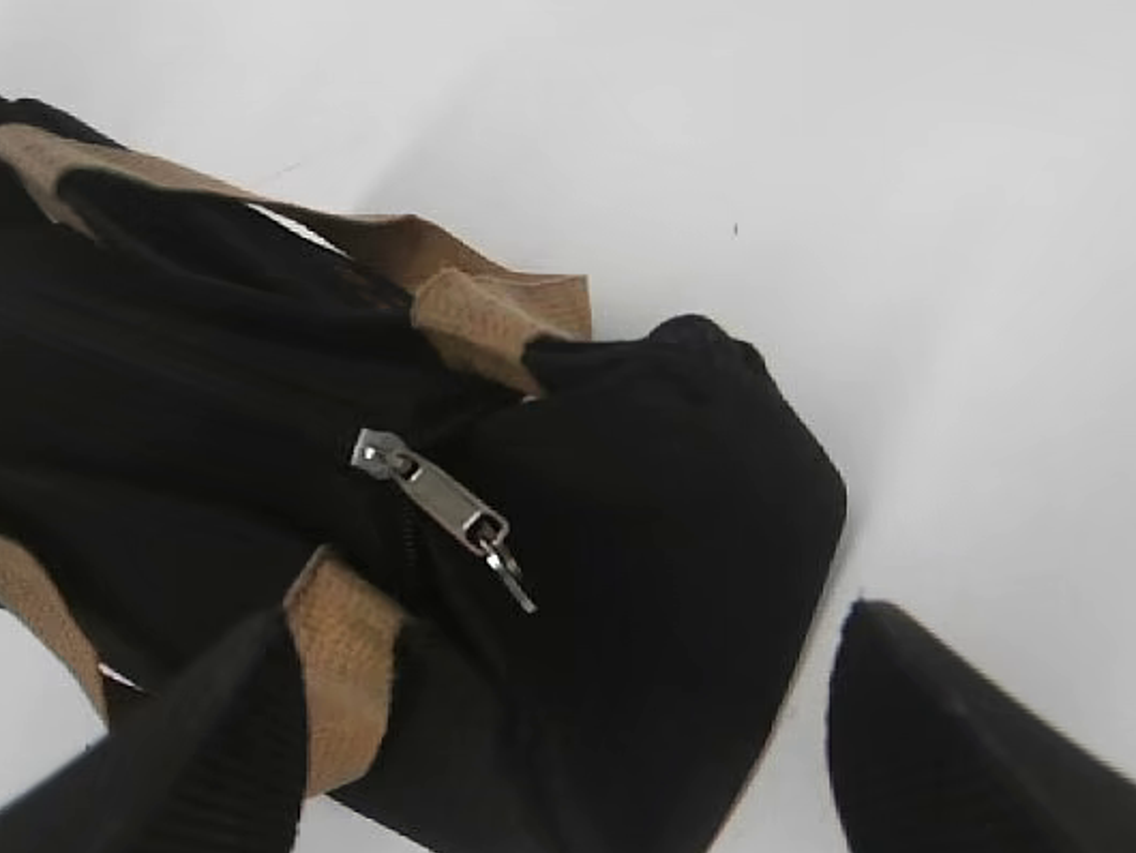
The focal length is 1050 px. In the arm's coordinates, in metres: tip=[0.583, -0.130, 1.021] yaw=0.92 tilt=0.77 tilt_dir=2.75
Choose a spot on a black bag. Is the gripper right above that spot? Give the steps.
Black bag: at (204, 427)
Going straight down, the gripper lands at: (722, 763)
Gap right in the image ≈ -0.086 m
Gap up in the image ≈ 0.060 m
Image right, in the arm's axes = (cos(yaw), sin(yaw)) = (cos(0.92), sin(0.92)) = (0.606, 0.796)
Image up, in the arm's axes = (-sin(yaw), cos(yaw)) = (-0.796, 0.606)
Move = gap right * image right + gap up * image up = -0.086 * (0.606, 0.796) + 0.060 * (-0.796, 0.606) = (-0.100, -0.032) m
New position = tip + move = (0.583, -0.130) + (-0.100, -0.032) = (0.483, -0.162) m
Length of the move = sqrt((-0.100)^2 + (-0.032)^2) = 0.105 m
Lined up (within 0.02 m)? 0.105 >= 0.02, so no
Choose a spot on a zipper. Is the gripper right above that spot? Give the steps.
Zipper: at (382, 455)
Going straight down, the gripper lands at: (722, 763)
Gap right in the image ≈ -0.049 m
Gap up in the image ≈ 0.052 m
Image right, in the arm's axes = (cos(yaw), sin(yaw)) = (cos(0.92), sin(0.92)) = (0.606, 0.796)
Image up, in the arm's axes = (-sin(yaw), cos(yaw)) = (-0.796, 0.606)
Move = gap right * image right + gap up * image up = -0.049 * (0.606, 0.796) + 0.052 * (-0.796, 0.606) = (-0.071, -0.007) m
New position = tip + move = (0.583, -0.130) + (-0.071, -0.007) = (0.512, -0.137) m
Length of the move = sqrt((-0.071)^2 + (-0.007)^2) = 0.071 m
Lined up (within 0.02 m)? 0.071 >= 0.02, so no
